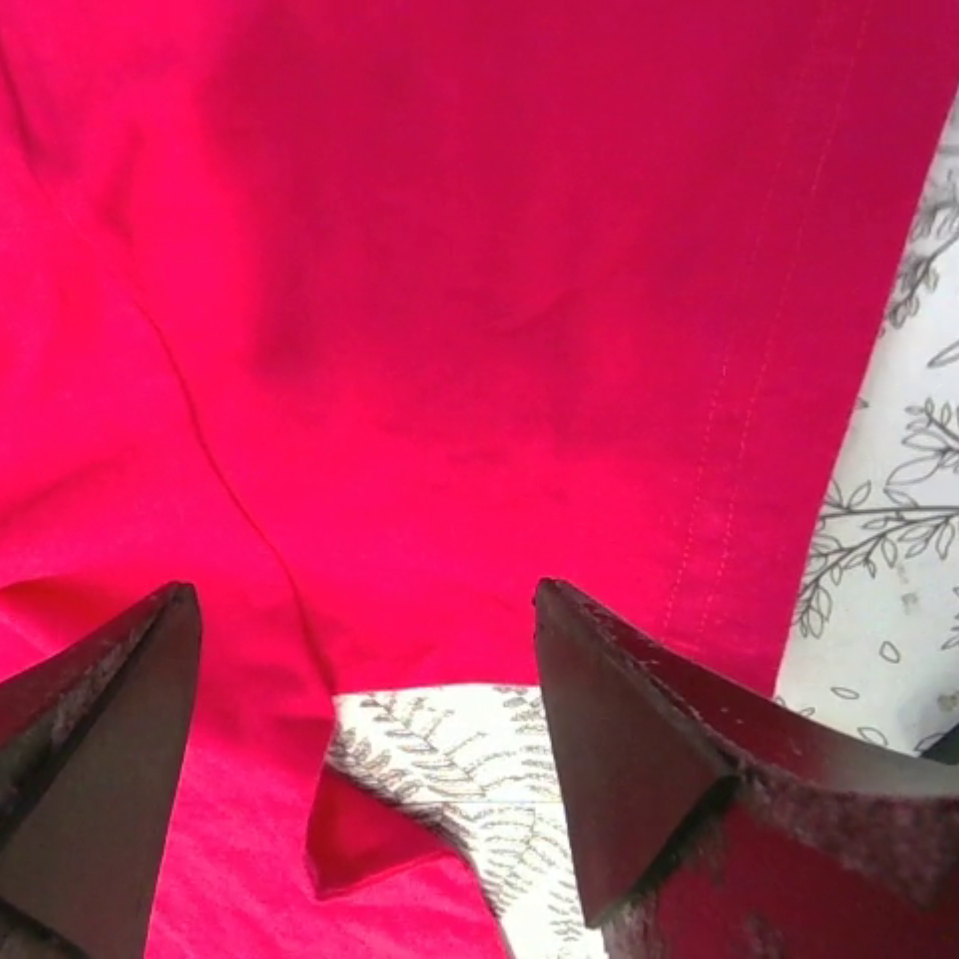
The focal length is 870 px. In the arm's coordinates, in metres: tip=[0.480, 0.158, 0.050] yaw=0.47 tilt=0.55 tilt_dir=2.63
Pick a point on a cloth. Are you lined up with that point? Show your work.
Cloth: at (328, 308)
Where the gripper would land: (429, 498)
Offset right in the picture ≈ -0.021 m
Offset up in the picture ≈ 0.040 m
Picture right, in the arm's axes = (cos(yaw), sin(yaw)) = (cos(0.47), sin(0.47)) = (0.892, 0.453)
Picture up, in the arm's axes = (-sin(yaw), cos(yaw)) = (-0.453, 0.892)
Move = offset right × picture right + offset up × picture up = -0.021 × (0.892, 0.453) + 0.040 × (-0.453, 0.892) = (-0.037, 0.026) m
New position = tip + move = (0.480, 0.158) + (-0.037, 0.026) = (0.443, 0.184) m
Distance to move = √((-0.037)² + 0.026²) = 0.045 m
Lined up (within 0.02 m)? 0.045 ≥ 0.02, so no
